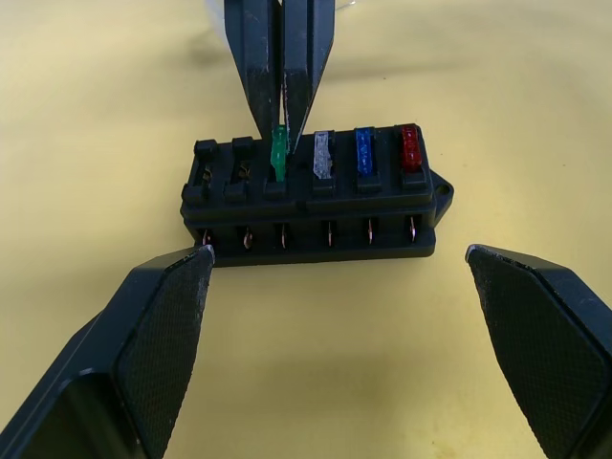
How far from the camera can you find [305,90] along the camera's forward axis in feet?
0.410

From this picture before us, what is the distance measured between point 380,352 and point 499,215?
0.073 meters

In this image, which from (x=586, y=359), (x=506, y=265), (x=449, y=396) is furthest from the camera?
(x=449, y=396)

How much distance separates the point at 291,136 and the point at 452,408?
0.104 m

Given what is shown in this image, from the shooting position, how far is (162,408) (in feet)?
0.228

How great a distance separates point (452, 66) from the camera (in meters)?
0.199

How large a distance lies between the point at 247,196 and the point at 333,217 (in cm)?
3.2

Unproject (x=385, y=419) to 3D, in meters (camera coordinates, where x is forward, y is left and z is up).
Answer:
(0.115, -0.025, -0.059)

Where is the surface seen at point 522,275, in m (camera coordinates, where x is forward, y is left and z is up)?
(0.076, -0.044, -0.010)

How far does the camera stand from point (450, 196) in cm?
14.8

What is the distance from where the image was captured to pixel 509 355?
0.270ft

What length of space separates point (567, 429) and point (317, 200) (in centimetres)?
9.1

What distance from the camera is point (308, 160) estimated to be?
0.142 metres

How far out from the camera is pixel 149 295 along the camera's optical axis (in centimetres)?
6.8

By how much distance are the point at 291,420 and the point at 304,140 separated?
3.89 inches

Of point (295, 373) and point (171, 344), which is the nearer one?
point (171, 344)

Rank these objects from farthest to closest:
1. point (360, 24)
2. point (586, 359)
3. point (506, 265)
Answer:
1. point (360, 24)
2. point (506, 265)
3. point (586, 359)

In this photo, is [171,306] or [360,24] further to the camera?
[360,24]

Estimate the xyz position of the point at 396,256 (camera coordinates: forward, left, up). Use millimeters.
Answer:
(144, -34, -11)

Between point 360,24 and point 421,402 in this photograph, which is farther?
point 360,24

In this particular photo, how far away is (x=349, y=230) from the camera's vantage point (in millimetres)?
142

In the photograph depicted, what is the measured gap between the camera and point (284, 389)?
12.2 centimetres

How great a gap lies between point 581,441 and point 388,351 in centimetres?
6.7
